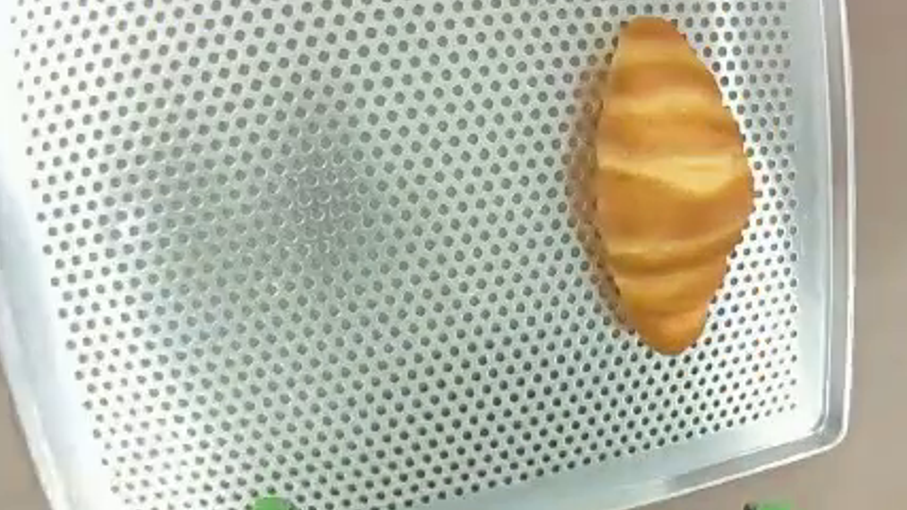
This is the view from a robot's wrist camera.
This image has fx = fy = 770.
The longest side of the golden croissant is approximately 14.0cm.
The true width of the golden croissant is 6.6cm.
